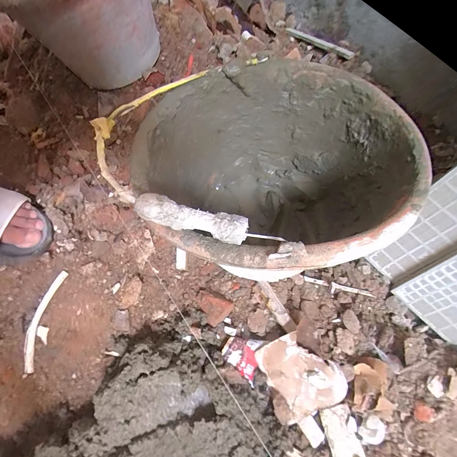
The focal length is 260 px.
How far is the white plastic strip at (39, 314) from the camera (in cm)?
39.4
